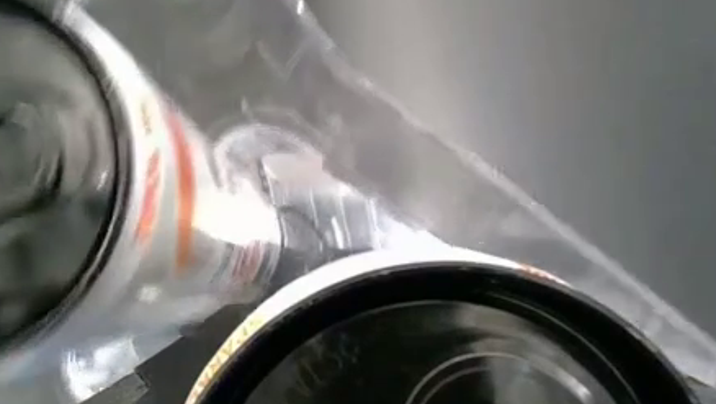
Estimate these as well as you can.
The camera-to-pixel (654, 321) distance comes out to 22.4 centimetres.
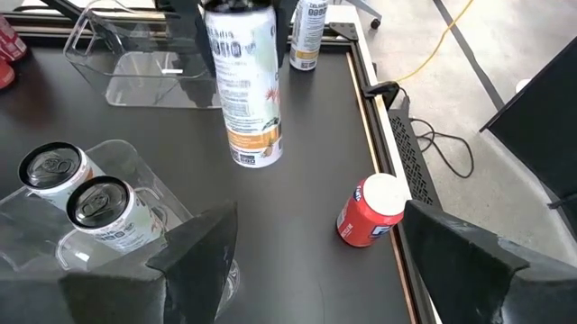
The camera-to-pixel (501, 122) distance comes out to 158.8 centimetres.
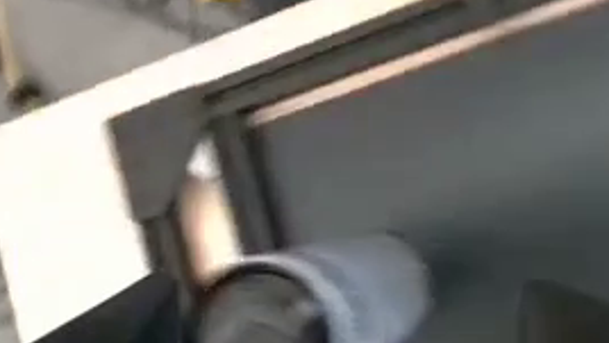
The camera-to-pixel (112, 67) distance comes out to 140.8 centimetres.
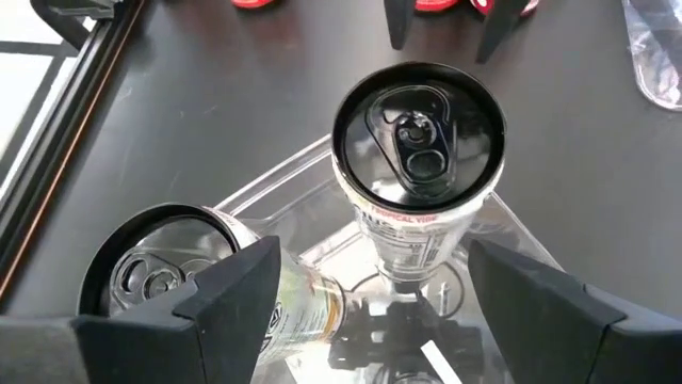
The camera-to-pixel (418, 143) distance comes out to 10.6 centimetres.
